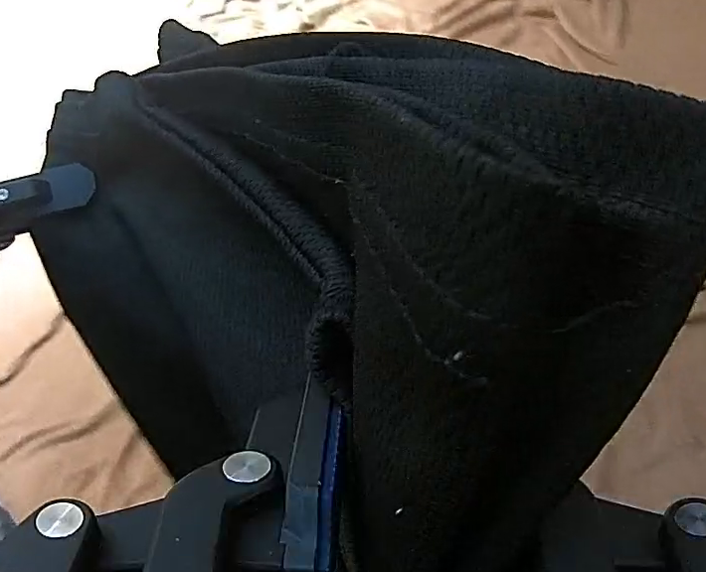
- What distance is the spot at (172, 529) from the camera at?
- roughly 69 mm
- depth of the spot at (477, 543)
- roughly 74 mm
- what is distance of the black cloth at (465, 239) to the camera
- roughly 69 mm
